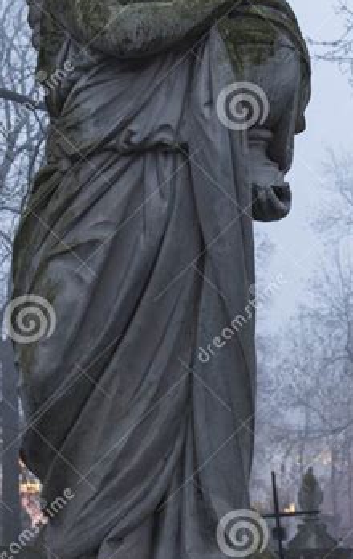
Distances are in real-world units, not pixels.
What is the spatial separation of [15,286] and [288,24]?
1397 millimetres

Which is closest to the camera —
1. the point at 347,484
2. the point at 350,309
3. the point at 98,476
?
the point at 98,476

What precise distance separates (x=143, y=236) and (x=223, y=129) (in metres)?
0.48

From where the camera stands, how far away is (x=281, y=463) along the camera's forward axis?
6524 cm

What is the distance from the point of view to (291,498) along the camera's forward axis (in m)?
62.9

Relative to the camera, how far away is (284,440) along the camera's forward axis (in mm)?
58294

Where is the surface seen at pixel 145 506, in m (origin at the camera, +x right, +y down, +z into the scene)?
(-0.11, 0.78, 5.28)

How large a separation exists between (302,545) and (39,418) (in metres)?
21.8

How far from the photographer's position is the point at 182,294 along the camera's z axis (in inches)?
215

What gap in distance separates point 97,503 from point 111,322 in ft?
2.06

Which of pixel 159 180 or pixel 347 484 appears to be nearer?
pixel 159 180

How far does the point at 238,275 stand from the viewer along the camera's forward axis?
547cm

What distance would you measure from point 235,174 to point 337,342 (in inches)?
2113

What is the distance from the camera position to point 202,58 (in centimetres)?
555

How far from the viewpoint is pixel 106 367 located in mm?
5399

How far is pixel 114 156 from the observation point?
5.53m

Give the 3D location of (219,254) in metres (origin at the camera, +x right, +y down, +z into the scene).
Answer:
(0.15, -0.09, 5.45)

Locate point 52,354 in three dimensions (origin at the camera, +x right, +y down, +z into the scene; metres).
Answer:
(-0.44, 0.26, 5.38)

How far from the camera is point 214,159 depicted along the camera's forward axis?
215 inches

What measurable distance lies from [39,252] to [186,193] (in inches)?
22.8

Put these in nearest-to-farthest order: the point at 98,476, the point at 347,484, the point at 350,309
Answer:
1. the point at 98,476
2. the point at 350,309
3. the point at 347,484

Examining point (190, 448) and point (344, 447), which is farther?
point (344, 447)
